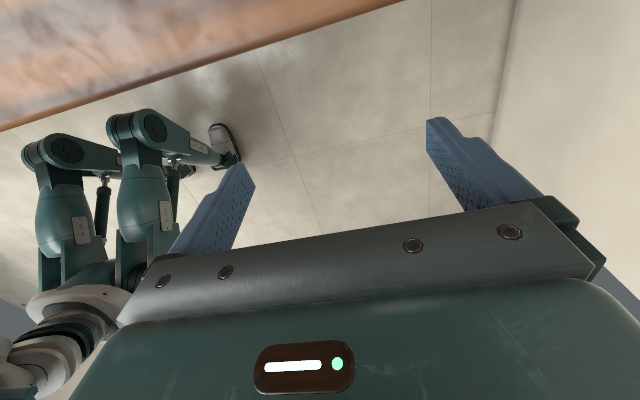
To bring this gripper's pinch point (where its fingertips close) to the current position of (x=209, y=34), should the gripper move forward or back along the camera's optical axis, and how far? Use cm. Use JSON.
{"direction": "forward", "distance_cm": 5.5}

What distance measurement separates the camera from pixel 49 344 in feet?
1.419

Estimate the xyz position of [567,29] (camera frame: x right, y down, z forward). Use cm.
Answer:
(61.4, -42.3, 60.3)

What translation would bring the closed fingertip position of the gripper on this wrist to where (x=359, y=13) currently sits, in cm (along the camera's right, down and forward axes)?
(2.5, -12.4, 4.6)

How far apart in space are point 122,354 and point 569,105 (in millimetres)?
952

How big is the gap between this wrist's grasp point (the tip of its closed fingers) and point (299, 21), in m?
0.130

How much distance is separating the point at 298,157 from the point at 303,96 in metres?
0.273

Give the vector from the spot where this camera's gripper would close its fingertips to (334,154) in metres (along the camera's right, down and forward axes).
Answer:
(0.059, -0.181, 0.959)

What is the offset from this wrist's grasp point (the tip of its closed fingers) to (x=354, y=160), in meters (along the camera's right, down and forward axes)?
(0.152, -0.156, 0.975)

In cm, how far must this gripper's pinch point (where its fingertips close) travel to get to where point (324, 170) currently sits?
102.1

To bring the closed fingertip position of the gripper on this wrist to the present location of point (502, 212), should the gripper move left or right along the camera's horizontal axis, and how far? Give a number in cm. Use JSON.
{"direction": "right", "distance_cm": 3.7}

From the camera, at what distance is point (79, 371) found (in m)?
2.066

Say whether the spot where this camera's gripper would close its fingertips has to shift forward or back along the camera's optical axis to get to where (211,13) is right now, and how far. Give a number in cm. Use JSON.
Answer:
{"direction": "forward", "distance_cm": 4.6}

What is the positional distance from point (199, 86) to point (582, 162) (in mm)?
1239

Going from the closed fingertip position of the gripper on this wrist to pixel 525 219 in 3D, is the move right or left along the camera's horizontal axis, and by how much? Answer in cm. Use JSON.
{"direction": "right", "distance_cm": 4.0}

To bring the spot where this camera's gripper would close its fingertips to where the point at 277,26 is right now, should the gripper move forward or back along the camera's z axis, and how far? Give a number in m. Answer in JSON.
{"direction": "forward", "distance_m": 0.050}

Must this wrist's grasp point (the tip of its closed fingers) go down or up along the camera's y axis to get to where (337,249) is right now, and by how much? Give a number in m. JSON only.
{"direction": "down", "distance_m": 0.040}

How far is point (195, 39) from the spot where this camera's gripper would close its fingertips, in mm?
169

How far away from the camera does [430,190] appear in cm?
121.7

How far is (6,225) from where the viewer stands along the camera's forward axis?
1.494 m
